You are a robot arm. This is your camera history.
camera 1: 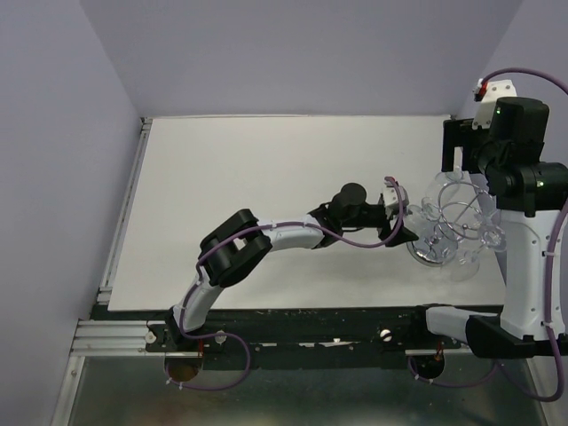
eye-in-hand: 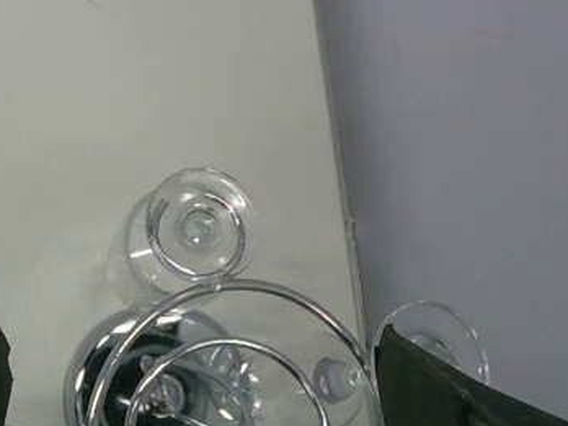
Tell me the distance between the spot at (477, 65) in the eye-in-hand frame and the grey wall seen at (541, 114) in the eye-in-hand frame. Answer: 7.3 cm
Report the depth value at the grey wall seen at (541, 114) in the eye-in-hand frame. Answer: 43.2 cm
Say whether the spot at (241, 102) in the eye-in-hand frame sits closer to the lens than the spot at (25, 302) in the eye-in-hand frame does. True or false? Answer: false
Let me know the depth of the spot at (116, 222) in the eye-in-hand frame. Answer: 52.3 cm
